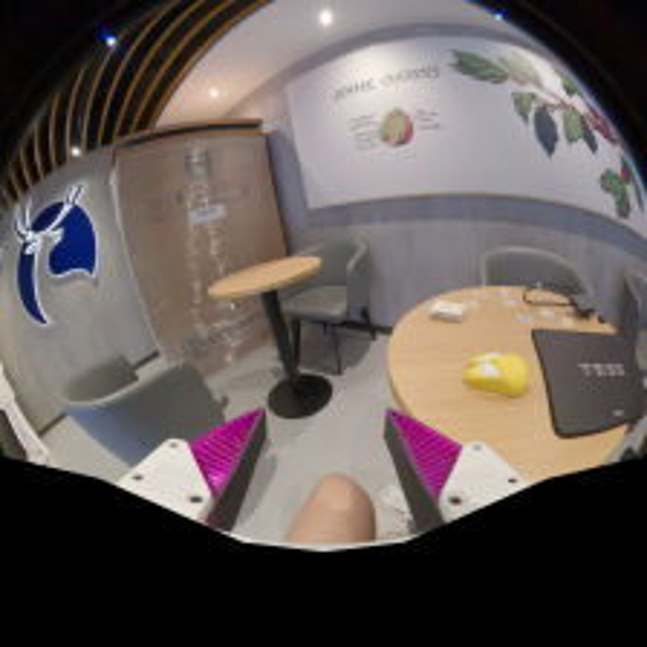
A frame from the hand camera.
Estimate depth: the spot at pixel [200, 203]. I need it in centimeters.
Answer: 149.9
How much further from the camera does the spot at pixel [209, 220] appear to be than the wood table located at [480, 333], in centimeters?
Answer: 120.7
Work out which of the round light-wood table located at [463, 405] and the small round high table located at [270, 281] is closer to the camera.
Answer: round light-wood table
depth check: the spot at pixel [296, 400] vs the yellow mouse located at [498, 374], which is farther
Answer: spot at pixel [296, 400]
